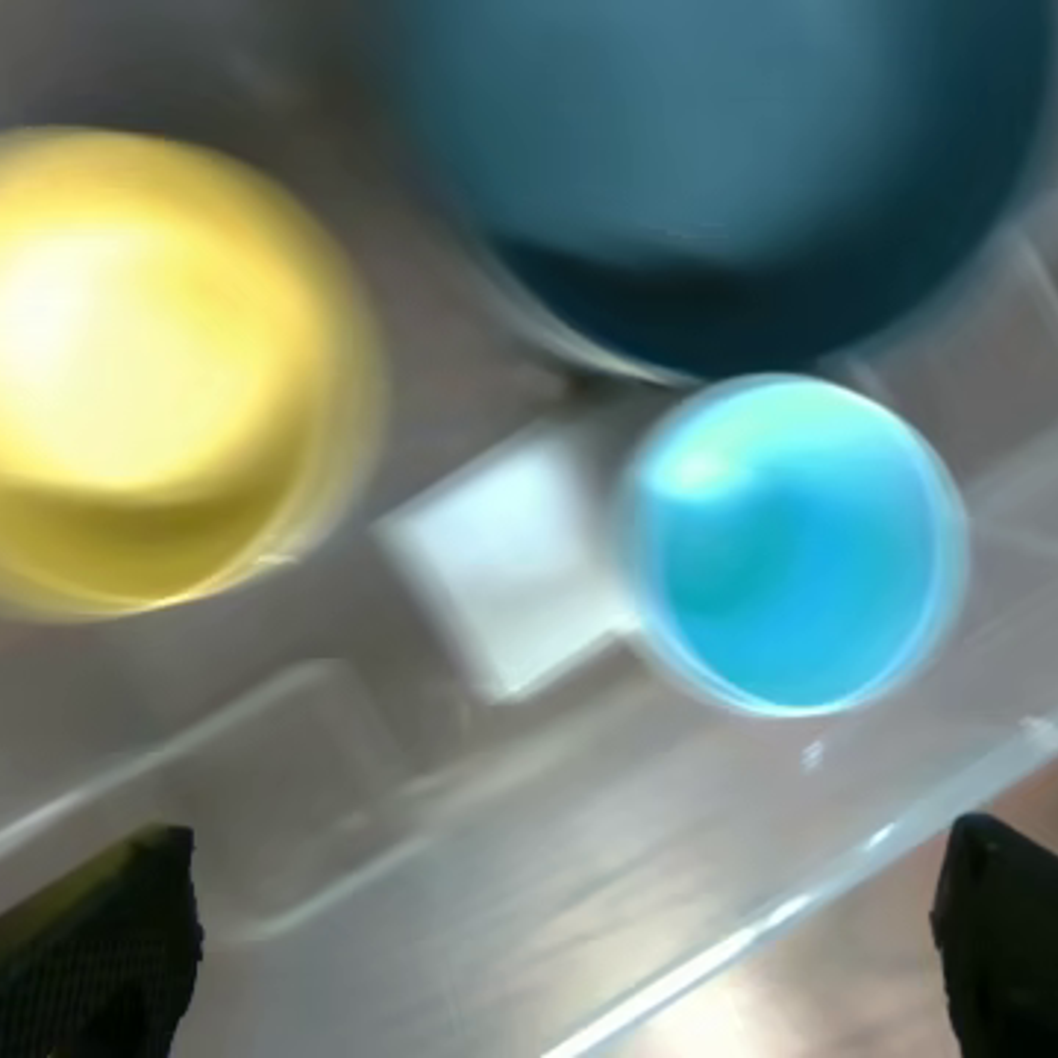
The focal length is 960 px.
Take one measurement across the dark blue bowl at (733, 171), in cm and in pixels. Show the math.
Real span: about 15.2 cm
Edges: (439, 189), (1024, 189)
Apparent span = 1024 - 439 = 585 px
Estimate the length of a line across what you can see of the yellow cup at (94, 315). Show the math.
Real span: about 11.9 cm
Edges: (94, 133), (94, 615)
Apparent span = 615 - 133 = 482 px
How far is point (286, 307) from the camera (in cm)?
26.2
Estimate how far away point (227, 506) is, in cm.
27.2
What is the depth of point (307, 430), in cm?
25.8
